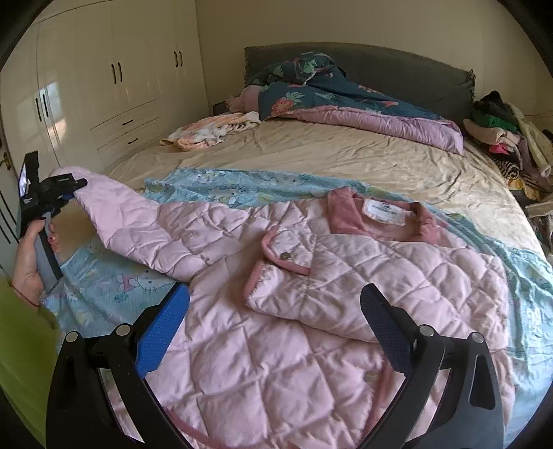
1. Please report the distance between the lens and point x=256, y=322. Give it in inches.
9.6
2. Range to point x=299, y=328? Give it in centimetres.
23.5
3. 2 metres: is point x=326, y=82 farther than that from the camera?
no
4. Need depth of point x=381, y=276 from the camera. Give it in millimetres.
246
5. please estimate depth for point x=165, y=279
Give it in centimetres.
32.1
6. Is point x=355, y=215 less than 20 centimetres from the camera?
no
